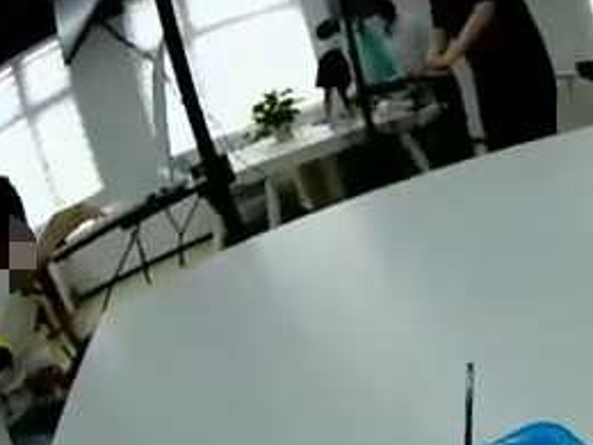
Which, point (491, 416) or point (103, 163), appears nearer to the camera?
point (491, 416)

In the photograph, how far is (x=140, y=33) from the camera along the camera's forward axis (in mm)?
4024

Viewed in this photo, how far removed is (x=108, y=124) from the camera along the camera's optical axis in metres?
4.119

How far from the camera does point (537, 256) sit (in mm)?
352

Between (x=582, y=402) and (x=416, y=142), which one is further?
(x=416, y=142)

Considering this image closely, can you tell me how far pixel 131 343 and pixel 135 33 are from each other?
13.791ft

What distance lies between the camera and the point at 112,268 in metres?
4.259

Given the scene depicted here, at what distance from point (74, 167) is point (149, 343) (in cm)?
418.0

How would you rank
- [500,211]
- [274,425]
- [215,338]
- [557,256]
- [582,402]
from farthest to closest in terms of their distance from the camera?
[500,211] → [215,338] → [557,256] → [274,425] → [582,402]

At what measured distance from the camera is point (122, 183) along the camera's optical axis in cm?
420.9

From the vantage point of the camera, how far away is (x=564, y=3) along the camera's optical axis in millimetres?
3333

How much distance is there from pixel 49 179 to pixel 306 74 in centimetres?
252.8

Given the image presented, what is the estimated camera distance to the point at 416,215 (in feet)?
1.844

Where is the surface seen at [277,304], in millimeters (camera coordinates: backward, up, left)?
(-443, -75, 19)

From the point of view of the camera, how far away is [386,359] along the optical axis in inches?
11.42

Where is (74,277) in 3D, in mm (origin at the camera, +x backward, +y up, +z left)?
(-4229, -403, 2147)

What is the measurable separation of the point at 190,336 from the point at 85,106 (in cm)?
425.1

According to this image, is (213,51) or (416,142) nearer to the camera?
(416,142)

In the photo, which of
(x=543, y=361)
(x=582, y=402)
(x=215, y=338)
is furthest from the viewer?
(x=215, y=338)

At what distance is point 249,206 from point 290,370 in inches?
80.53

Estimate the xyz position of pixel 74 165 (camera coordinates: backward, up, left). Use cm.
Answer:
(-412.1, 58.6, 208.9)

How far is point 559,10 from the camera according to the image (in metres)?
3.344

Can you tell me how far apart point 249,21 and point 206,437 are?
4.309 meters
